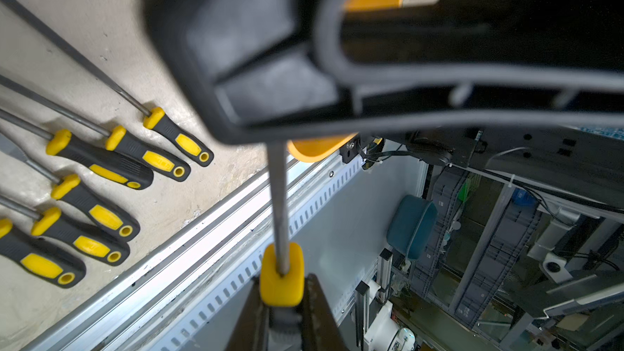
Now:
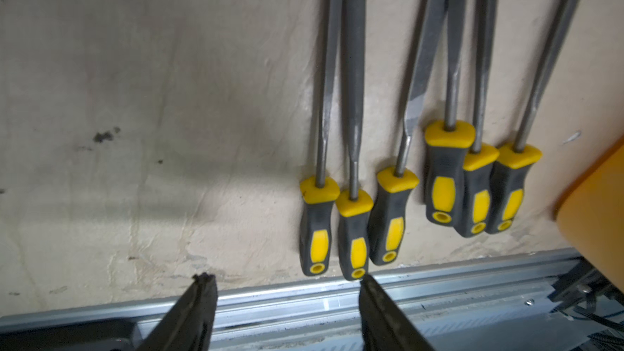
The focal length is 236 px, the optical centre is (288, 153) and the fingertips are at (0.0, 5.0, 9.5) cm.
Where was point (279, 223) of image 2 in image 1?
[5, 272]
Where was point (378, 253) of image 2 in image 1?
[114, 234]
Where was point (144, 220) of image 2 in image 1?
out of view
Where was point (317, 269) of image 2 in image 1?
[68, 278]
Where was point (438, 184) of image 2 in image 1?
[96, 170]
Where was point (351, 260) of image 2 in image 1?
[92, 254]
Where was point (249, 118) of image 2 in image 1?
out of view
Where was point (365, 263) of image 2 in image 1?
[112, 247]
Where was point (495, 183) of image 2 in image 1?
[151, 142]
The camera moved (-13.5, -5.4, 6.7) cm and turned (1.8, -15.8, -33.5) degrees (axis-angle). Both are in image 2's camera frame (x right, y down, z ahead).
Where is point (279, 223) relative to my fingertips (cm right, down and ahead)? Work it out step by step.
Same point in image 1: (5, 272)
Lens distortion: small
Without the rotation = (5, 272) rotated by (-1.8, 15.8, 33.5) degrees = (110, 131)
Disparity in x = 110 − 279 = -169 px
Pixels from centre = 110 − 288 = -178 px
Depth = (focal length × move right − pixels from centre × move ahead) / disparity = (236 × (-13.5) − (-178) × 6.7) / (-169) = (-3186 − (-1192.6)) / (-169) = -1993.4 / (-169) = 11.8 cm
Right of the camera ≈ -0.5 cm
Down from the camera ≈ 3.3 cm
Offset = (right, down, depth) − fingertips = (-0.5, 3.3, 11.8) − (0.0, 5.0, 9.5) = (-0.5, -1.7, 2.3) cm
Between the fingers? no
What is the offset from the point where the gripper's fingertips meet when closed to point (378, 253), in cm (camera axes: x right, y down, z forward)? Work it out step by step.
Same point in image 1: (114, 234)
Lens distortion: small
Without the rotation = (114, 234) rotated by (-1.8, 15.8, 33.5) degrees = (182, 152)
Disparity in x = 182 − 378 = -196 px
Pixels from centre = 182 − 288 = -106 px
Depth = (focal length × move right − pixels from centre × move ahead) / disparity = (236 × (-13.5) − (-106) × 6.7) / (-196) = (-3186 − (-710.2)) / (-196) = -2475.8 / (-196) = 12.6 cm
Right of the camera ≈ 4.9 cm
Down from the camera ≈ 5.0 cm
Offset = (right, down, depth) − fingertips = (4.9, 5.0, 12.6) − (0.0, 5.0, 9.5) = (4.9, 0.0, 3.1) cm
Between the fingers? no
